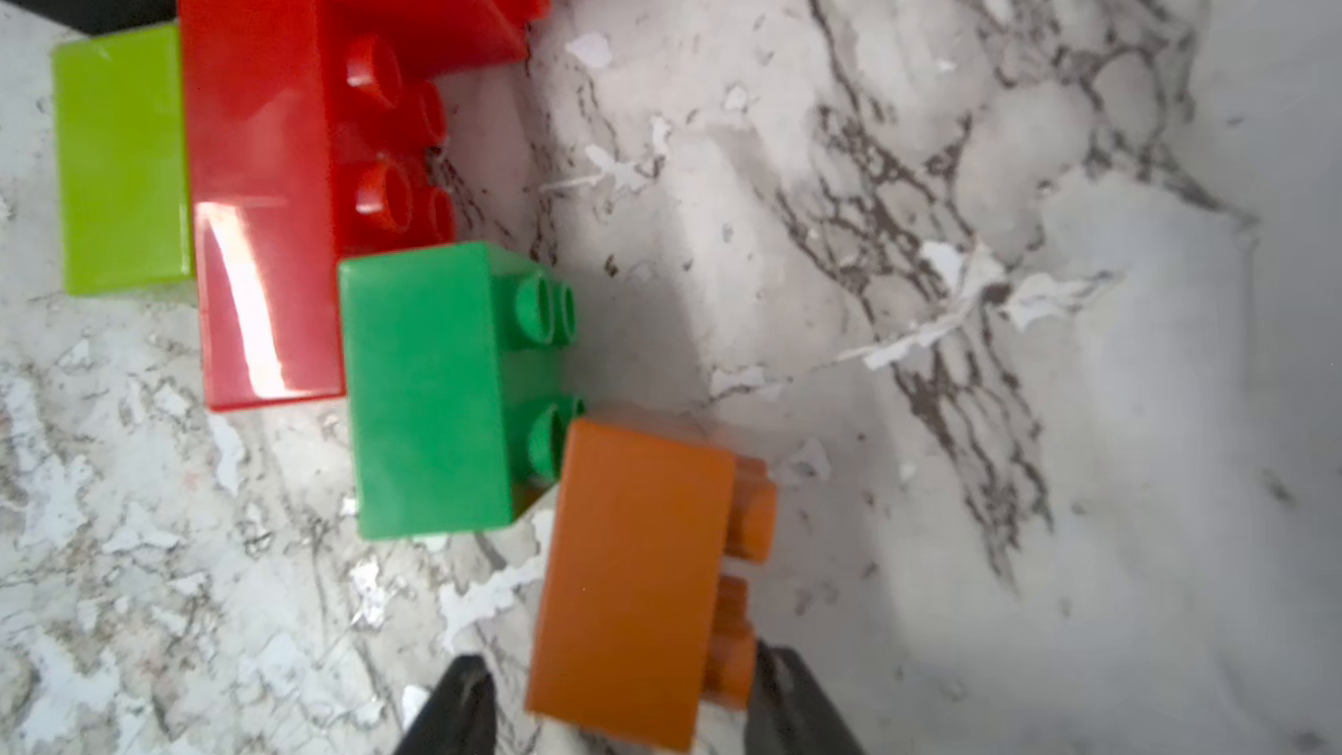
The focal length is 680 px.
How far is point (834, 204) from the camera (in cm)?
10.4
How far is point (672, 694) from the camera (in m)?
0.075
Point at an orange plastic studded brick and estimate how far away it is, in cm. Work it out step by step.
Location: (629, 580)
Edges: (631, 743), (679, 438)
Apparent size = sqrt((679 - 631)^2 + (743 - 438)^2) = 309 px
Physical size ≈ 3.2 cm
Distance = focal length * physical size / apparent size = 680 * 3.2 / 309 = 7.0 cm
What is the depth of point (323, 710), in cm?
11.5
